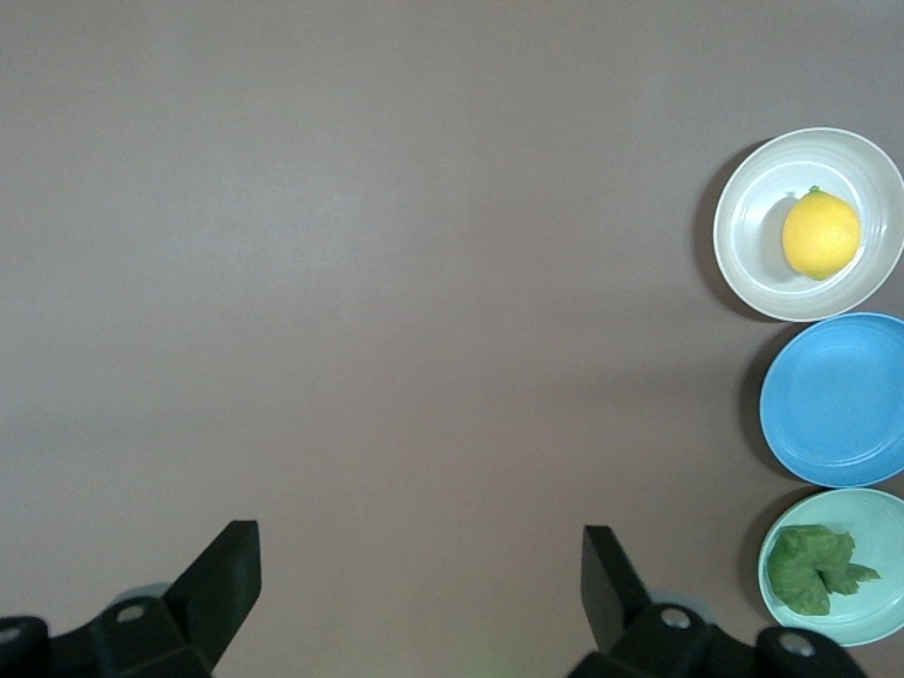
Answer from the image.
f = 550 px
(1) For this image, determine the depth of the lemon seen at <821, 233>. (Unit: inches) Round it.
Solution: 21 in.
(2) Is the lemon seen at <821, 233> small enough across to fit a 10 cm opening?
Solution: Yes.
